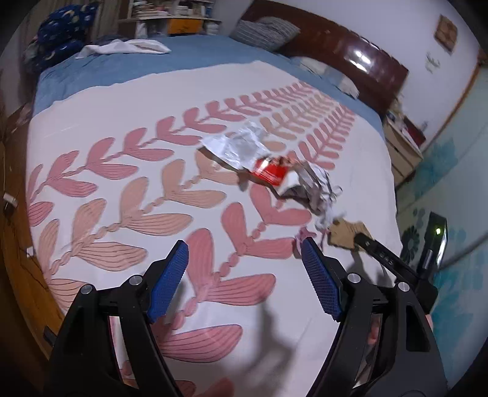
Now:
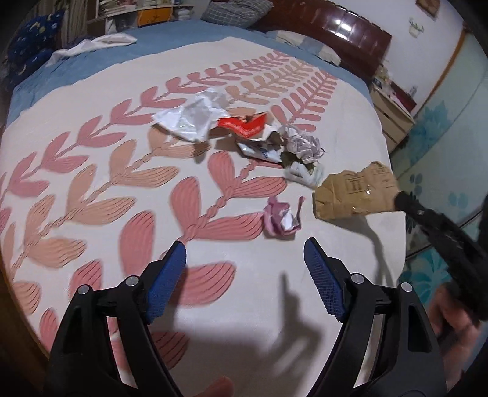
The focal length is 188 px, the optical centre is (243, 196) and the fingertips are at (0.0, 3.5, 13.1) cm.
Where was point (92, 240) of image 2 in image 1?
[152, 249]
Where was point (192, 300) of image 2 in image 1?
[238, 302]
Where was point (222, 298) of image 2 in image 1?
[264, 302]
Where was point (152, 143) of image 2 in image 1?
[199, 165]
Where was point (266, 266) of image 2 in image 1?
[296, 279]
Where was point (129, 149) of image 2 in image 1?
[179, 168]
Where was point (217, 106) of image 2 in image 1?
[258, 140]
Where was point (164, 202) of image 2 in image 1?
[217, 222]
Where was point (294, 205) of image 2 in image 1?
[318, 234]
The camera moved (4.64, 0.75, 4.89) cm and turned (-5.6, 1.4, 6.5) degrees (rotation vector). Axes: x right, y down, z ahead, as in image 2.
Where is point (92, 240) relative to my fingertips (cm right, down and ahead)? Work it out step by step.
Same point in image 1: (152, 249)
Lens distortion: too large to triangulate
Depth by eye ≈ 12.9 cm
Right of the camera ≈ -14.1 cm
Down from the camera ≈ 4.0 cm
From the fingertips = (right, down, depth) - fingertips = (-14.1, 4.0, 12.9) - (0.0, 3.5, 13.1) = (-14.1, 0.5, -0.2) cm
Between the fingers? no
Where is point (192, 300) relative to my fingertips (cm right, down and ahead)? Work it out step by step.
Same point in image 1: (238, 302)
Lens distortion: too large to triangulate
Depth by eye ≈ 12.5 cm
Right of the camera ≈ -4.0 cm
Down from the camera ≈ 7.9 cm
From the fingertips = (right, down, depth) - fingertips = (-4.0, 7.9, 12.5) - (0.0, 3.5, 13.1) = (-4.0, 4.4, -0.6) cm
Between the fingers? no
